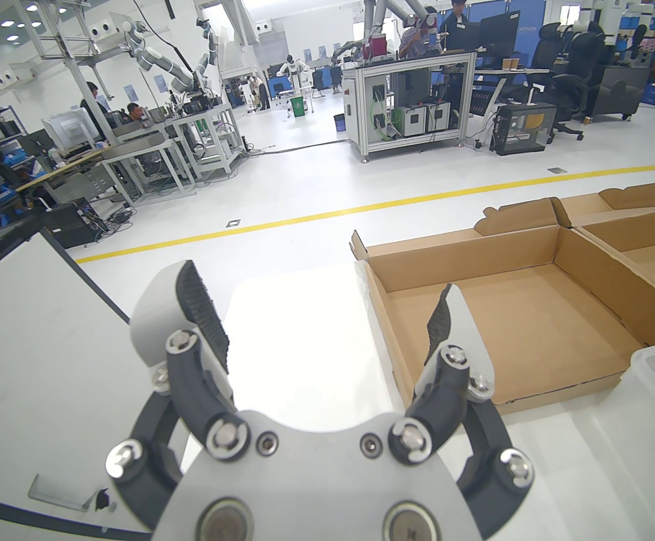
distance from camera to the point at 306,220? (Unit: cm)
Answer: Looks like 210.3 cm.
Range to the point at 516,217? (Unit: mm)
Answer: It's 462 mm away.
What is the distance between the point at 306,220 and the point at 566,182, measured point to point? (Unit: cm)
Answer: I'd say 220.1 cm.
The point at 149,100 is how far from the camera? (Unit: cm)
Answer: The camera is 407.0 cm from the point at 149,100.
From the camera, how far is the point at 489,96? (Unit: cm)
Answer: Close to 257.8 cm.
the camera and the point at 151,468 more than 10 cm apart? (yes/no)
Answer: no
